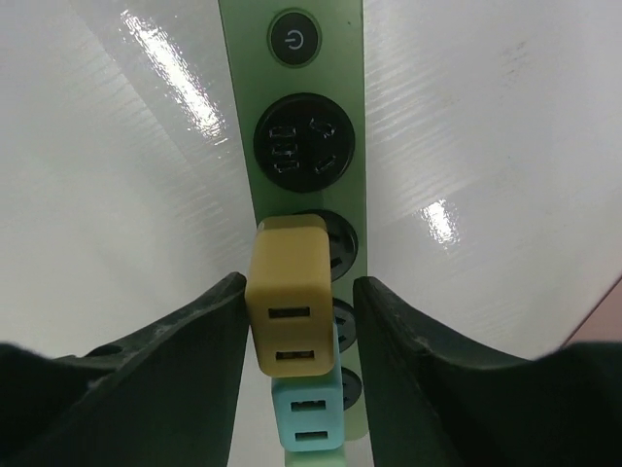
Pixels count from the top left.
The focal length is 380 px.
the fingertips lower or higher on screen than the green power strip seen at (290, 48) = lower
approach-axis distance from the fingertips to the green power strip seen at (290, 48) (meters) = 0.04
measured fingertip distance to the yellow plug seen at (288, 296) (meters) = 0.04
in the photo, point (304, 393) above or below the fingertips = below
